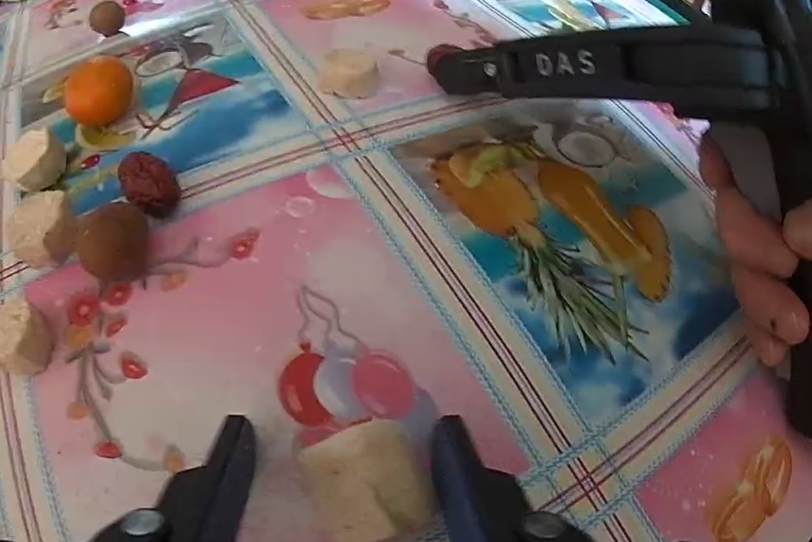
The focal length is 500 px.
If you read the image row by row starting at the top edge, which of the pale banana chunk located at (367, 485) or the brown round fruit located at (115, 253) comes up first?

The brown round fruit

Which way, right or left, would the pale banana chunk located at (367, 485) travel in the picture if someone kicked it straight away from the brown round fruit located at (115, 253)?

Right

Zoomed in at the top of this image and scrolling down, which of the brown round fruit located at (115, 253) or the pale banana chunk located at (367, 485) comes into view first?

The brown round fruit

